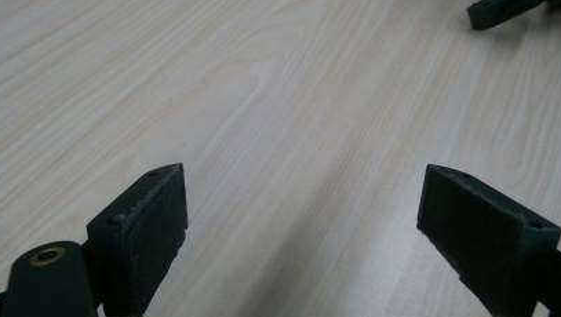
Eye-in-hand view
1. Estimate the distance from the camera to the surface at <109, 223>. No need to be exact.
~6 centimeters
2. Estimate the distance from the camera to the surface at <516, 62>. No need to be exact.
~22 centimeters
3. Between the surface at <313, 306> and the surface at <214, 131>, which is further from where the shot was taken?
The surface at <214, 131>
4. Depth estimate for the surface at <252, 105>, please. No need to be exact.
~19 centimeters
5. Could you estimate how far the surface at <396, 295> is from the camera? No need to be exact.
~14 centimeters
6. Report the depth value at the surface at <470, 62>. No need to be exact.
~22 centimeters
